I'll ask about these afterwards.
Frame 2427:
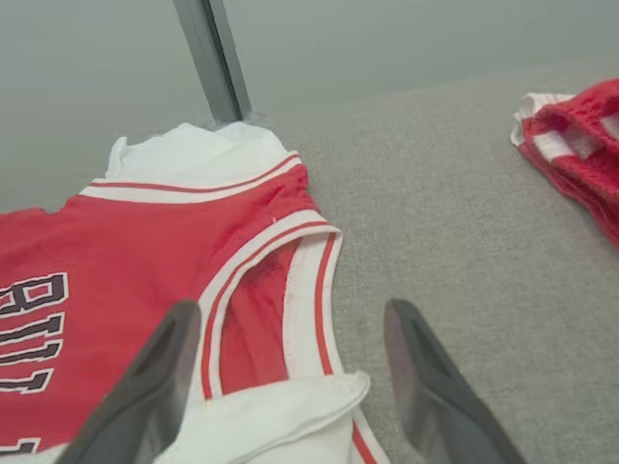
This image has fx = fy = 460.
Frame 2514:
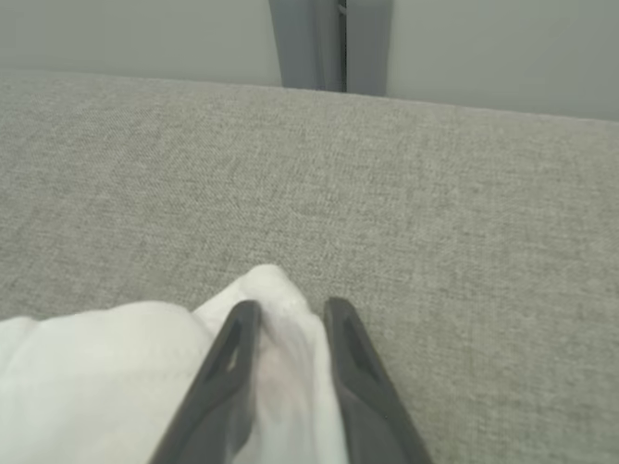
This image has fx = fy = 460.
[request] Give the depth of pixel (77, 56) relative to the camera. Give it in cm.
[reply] 57.7cm
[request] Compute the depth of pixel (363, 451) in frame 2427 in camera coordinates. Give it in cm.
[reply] 15.3cm
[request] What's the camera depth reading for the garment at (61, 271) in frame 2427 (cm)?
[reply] 24.7cm
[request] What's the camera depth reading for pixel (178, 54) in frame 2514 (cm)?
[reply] 53.7cm
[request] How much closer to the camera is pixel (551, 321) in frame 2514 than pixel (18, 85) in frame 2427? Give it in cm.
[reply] 62.2cm
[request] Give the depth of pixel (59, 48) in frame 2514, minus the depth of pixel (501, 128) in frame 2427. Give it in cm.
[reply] 25.2cm
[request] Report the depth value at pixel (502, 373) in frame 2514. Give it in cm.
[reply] 9.2cm
